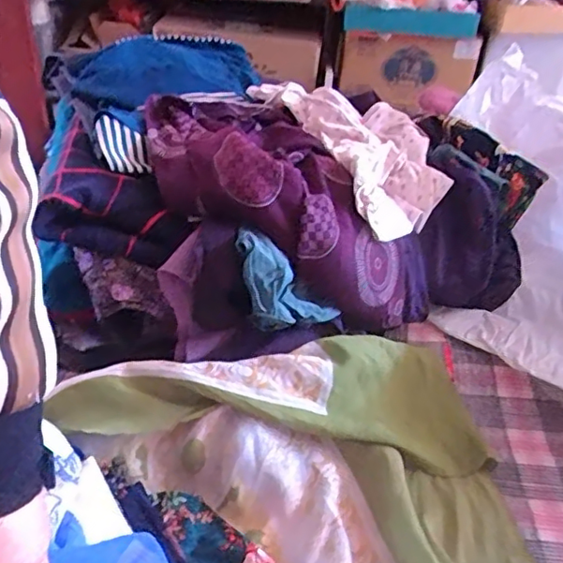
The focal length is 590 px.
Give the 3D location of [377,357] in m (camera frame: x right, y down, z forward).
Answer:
(0.094, 0.075, 0.574)

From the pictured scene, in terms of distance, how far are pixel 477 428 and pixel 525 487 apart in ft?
0.225

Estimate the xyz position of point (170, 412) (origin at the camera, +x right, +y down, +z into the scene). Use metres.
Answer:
(-0.098, 0.116, 0.518)

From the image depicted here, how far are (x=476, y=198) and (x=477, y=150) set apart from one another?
0.253 ft

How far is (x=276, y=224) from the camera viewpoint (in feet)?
1.890

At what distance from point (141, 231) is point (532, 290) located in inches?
17.43

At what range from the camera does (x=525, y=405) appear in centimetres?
60.2

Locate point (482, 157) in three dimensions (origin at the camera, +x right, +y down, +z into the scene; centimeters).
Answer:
(23.9, -14.7, 69.8)

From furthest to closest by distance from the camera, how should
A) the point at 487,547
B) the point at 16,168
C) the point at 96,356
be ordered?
the point at 96,356 → the point at 487,547 → the point at 16,168

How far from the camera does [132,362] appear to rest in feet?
1.760

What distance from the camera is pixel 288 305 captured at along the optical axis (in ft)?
1.820

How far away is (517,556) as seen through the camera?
0.464 m

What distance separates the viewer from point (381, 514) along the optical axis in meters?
0.484

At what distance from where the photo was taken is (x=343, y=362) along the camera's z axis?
544 millimetres

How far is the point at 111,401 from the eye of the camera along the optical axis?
0.517 meters

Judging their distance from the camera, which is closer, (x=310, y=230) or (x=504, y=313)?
(x=310, y=230)

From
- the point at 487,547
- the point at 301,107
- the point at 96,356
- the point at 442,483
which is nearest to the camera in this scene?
the point at 487,547

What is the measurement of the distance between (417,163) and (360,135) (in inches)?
3.06

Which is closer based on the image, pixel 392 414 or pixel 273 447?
pixel 273 447

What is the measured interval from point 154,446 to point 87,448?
2.25 inches

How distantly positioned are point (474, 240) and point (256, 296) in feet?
0.984

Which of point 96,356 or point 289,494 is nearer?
point 289,494

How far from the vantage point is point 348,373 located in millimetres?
542
